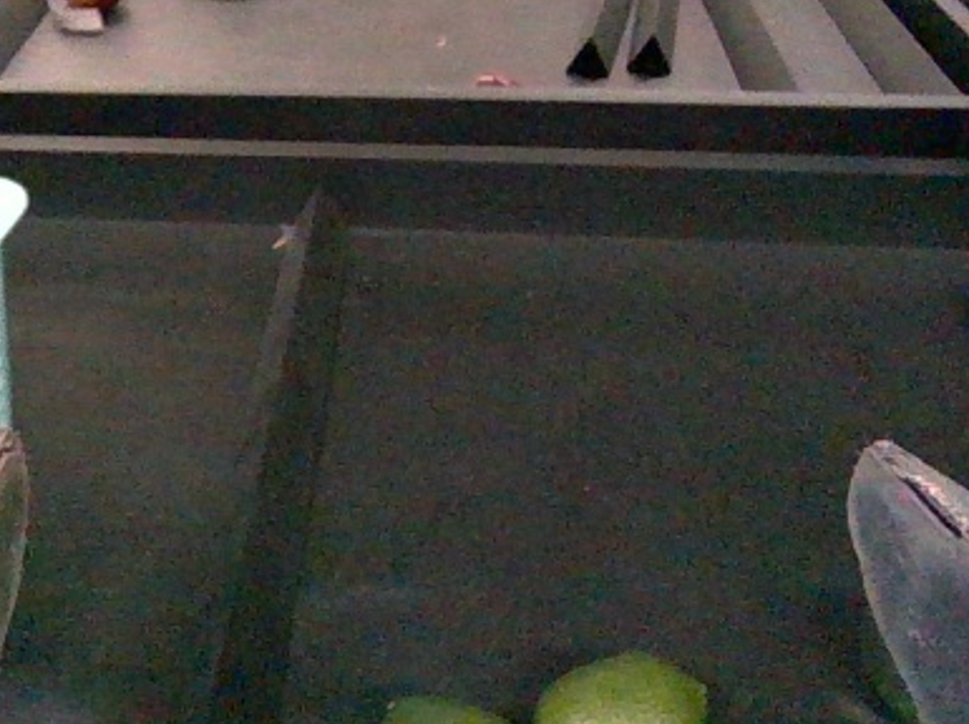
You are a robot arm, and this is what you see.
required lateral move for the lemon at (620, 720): right
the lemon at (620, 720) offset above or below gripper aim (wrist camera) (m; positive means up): -0.338
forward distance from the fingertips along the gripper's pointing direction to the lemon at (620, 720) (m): 0.206
